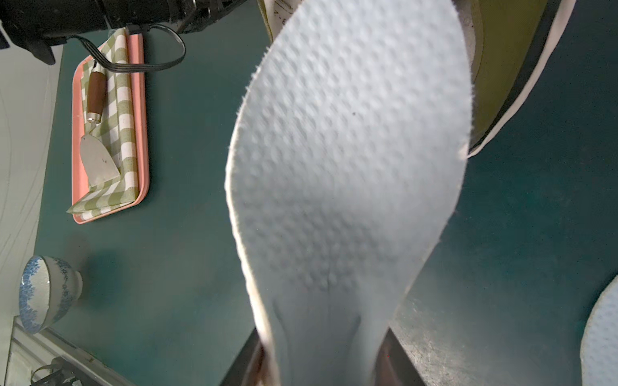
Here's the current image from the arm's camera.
**How far does the camera sit from the spot at (44, 30)?
(A) 173 mm
(B) 652 mm
(C) 336 mm**
(A) 173 mm

**At what distance from the camera does the brown-handled spatula at (98, 162) appear?
(A) 481 mm
(B) 243 mm
(C) 62 mm
(D) 123 mm**
(A) 481 mm

**Depth estimate for the spot at (465, 77), please.
(A) 68 mm
(B) 33 mm**
(A) 68 mm

**From where the camera is, is the spot at (173, 220) the more distant one compared to the spot at (410, 324)?
(A) Yes
(B) No**
(A) Yes

**I want the one farther from the camera, the spot at (335, 37) or the spot at (220, 69).
(A) the spot at (220, 69)
(B) the spot at (335, 37)**
(A) the spot at (220, 69)

